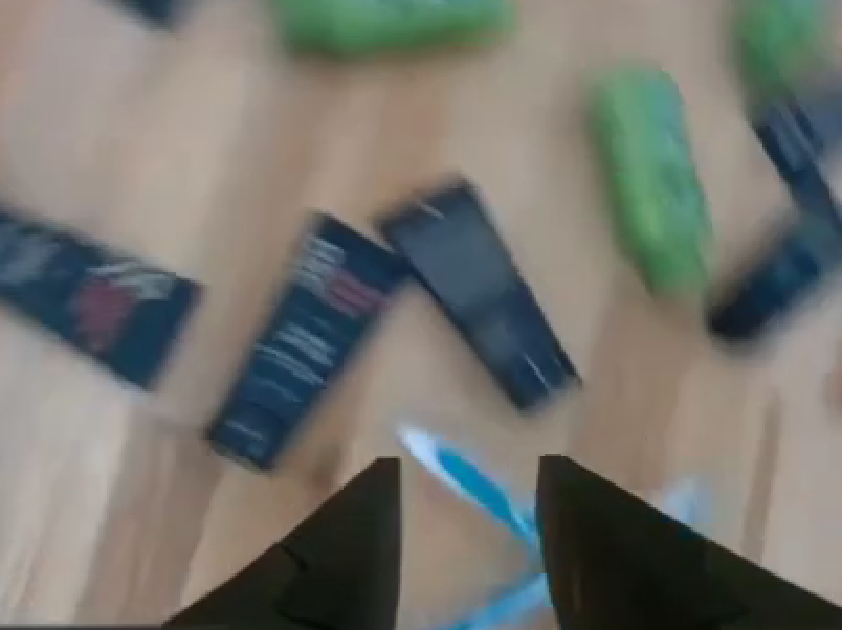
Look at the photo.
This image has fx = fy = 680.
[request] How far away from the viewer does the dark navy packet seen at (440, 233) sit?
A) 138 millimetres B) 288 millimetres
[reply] B) 288 millimetres
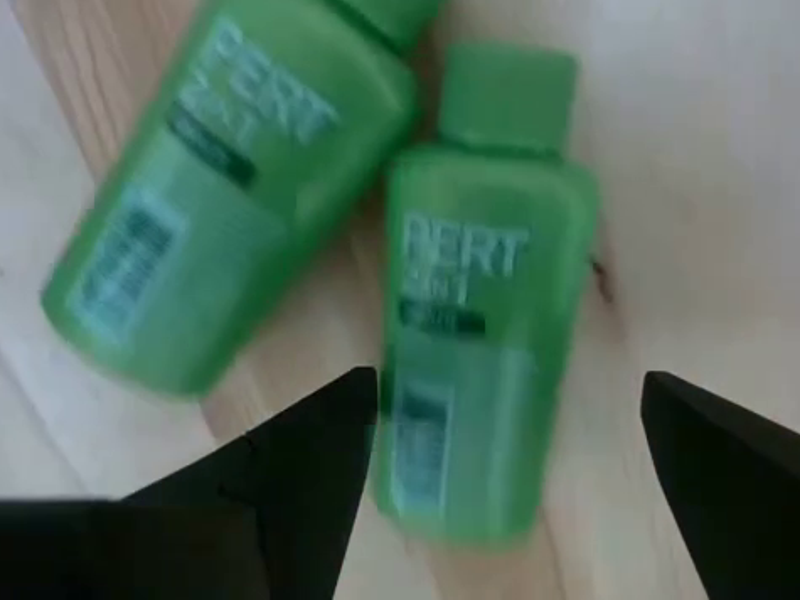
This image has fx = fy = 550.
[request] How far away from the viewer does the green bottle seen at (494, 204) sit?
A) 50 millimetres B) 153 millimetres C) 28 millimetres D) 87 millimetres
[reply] D) 87 millimetres
